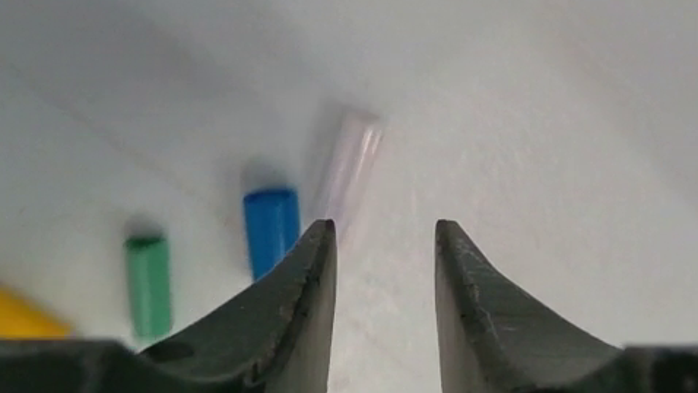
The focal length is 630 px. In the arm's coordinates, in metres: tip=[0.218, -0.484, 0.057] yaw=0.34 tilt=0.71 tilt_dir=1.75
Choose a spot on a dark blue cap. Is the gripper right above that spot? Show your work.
Dark blue cap: at (273, 214)
Where the gripper would land: (365, 189)
Gap right in the image ≈ -0.028 m
Gap up in the image ≈ -0.004 m
Image right, in the arm's axes = (cos(yaw), sin(yaw)) = (cos(0.34), sin(0.34)) = (0.943, 0.333)
Image up, in the arm's axes = (-sin(yaw), cos(yaw)) = (-0.333, 0.943)
Move = gap right × image right + gap up × image up = -0.028 × (0.943, 0.333) + (-0.004) × (-0.333, 0.943) = (-0.025, -0.013) m
Goal = tip + move = (0.218, -0.484) + (-0.025, -0.013) = (0.193, -0.497) m
Distance to move = √((-0.025)² + (-0.013)²) = 0.028 m
Lined up (within 0.02 m)? 0.028 ≥ 0.02, so no
